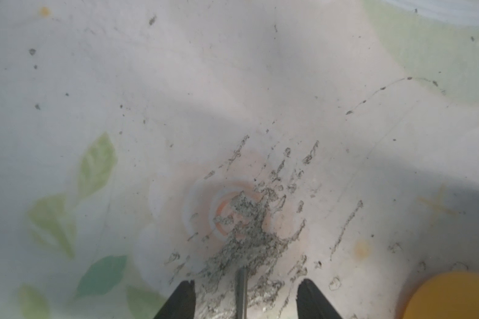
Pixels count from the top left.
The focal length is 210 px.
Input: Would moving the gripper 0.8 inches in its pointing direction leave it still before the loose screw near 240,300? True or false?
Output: false
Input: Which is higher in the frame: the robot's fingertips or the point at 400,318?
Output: the robot's fingertips
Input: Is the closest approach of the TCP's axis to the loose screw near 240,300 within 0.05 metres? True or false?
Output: true
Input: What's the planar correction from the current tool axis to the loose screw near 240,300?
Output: left 0.1 inches, down 1.1 inches
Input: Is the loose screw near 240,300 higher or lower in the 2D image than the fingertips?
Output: lower
